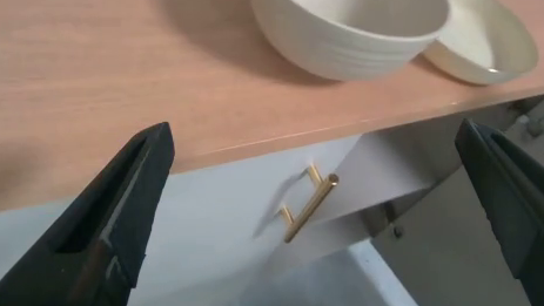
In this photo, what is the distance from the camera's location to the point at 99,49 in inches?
9.11

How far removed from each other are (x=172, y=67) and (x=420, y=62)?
212mm

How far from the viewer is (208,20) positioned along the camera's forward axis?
277 mm

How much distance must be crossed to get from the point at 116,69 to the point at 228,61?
0.070 metres

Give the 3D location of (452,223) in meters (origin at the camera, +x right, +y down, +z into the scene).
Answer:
(0.354, 0.137, 0.729)

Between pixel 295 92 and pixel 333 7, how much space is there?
105 millimetres

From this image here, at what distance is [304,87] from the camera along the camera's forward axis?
0.868 ft

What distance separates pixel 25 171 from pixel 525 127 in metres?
0.637

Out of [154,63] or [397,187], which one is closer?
[154,63]

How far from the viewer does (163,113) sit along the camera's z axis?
0.710 ft

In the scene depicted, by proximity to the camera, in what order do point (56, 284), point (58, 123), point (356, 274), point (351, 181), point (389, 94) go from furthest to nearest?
point (356, 274) → point (351, 181) → point (389, 94) → point (58, 123) → point (56, 284)

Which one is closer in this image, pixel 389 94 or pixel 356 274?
pixel 389 94

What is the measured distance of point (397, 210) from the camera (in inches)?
33.49

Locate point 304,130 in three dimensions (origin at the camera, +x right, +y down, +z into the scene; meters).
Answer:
(0.021, -0.014, 0.240)

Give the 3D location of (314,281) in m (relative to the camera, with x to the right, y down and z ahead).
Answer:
(0.109, 0.330, 0.975)

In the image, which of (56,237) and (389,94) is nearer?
(56,237)

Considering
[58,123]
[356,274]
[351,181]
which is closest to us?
[58,123]

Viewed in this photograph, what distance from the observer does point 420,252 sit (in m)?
0.825

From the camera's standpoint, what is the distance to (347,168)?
0.706m

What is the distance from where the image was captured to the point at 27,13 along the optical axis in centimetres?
23.2

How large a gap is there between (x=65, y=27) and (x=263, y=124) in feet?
0.437

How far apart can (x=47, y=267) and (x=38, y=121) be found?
0.144 metres

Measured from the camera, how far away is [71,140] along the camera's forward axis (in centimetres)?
19.1
